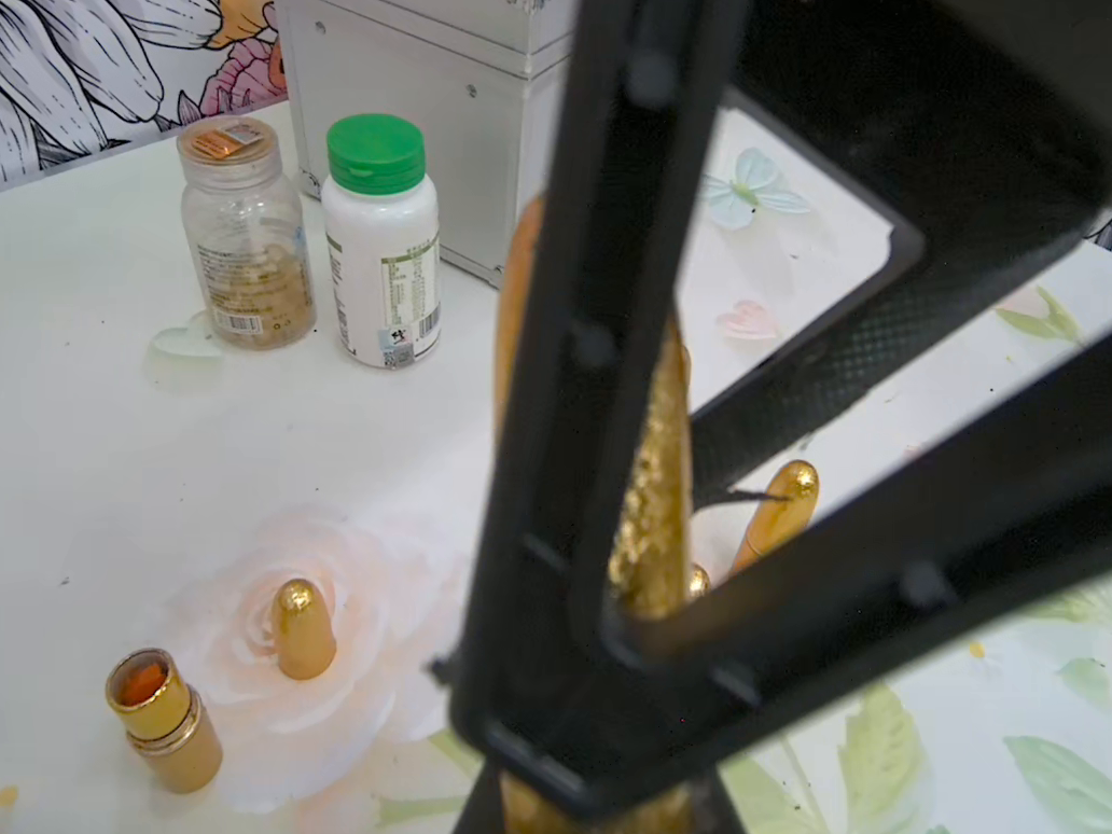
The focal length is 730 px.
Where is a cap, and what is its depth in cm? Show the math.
Pixel: (377, 144)
Edges: (328, 154), (424, 154)
Size in the image = 424 - 328 = 96 px
Actual size ~ 3.8 cm
Depth = focal length * actual size / size in the image = 730 * 3.8 / 96 = 28.9 cm
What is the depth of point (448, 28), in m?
0.342
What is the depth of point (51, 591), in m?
0.272
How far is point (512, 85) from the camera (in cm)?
34.2
